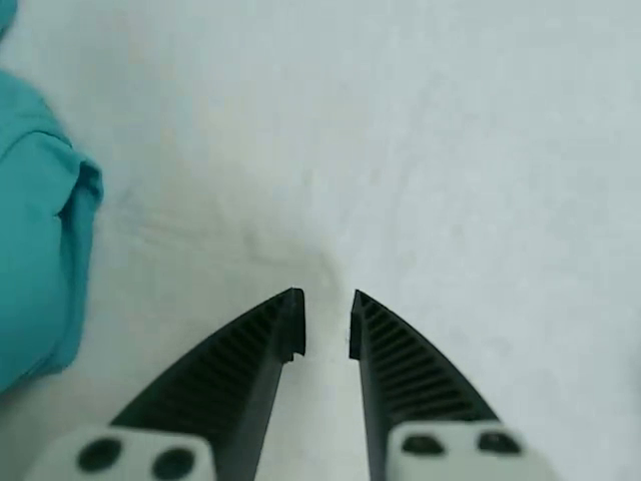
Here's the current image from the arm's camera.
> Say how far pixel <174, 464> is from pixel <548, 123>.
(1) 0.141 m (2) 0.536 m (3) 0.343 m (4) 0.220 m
(1) 0.141 m
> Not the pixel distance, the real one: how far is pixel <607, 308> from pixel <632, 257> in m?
0.018 m.
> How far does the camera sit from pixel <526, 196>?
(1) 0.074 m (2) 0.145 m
(2) 0.145 m
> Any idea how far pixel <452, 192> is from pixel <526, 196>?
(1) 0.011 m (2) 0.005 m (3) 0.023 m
(3) 0.023 m
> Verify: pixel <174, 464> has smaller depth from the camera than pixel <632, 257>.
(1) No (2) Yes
(2) Yes
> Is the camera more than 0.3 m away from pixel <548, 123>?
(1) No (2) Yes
(1) No
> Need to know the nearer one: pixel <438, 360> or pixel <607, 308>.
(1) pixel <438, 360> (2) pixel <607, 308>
(1) pixel <438, 360>
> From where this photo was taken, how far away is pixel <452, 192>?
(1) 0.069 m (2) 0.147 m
(2) 0.147 m
